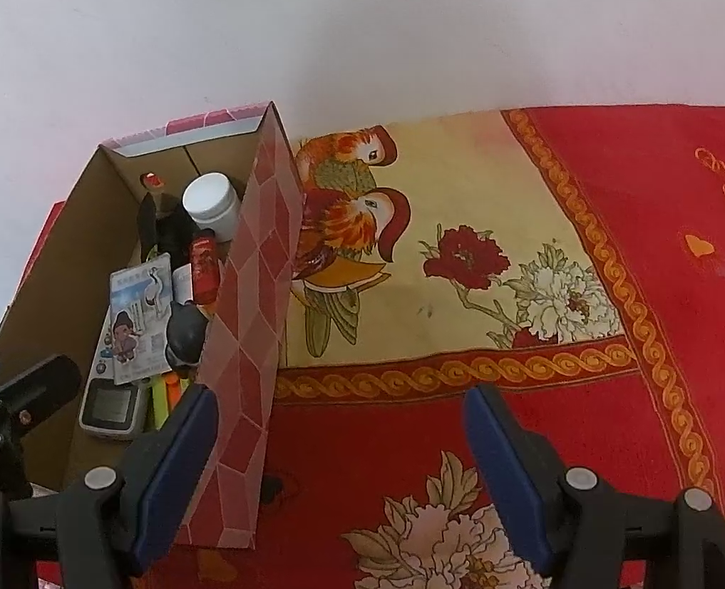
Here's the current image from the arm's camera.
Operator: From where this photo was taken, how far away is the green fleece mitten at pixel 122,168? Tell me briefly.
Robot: I'd need a view that shows the green fleece mitten, and this one doesn't.
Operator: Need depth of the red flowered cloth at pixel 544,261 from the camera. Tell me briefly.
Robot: I'd say 279 millimetres.
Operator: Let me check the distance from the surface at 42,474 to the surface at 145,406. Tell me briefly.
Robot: Roughly 92 millimetres.
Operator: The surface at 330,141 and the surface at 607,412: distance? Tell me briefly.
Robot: Just about 314 millimetres.
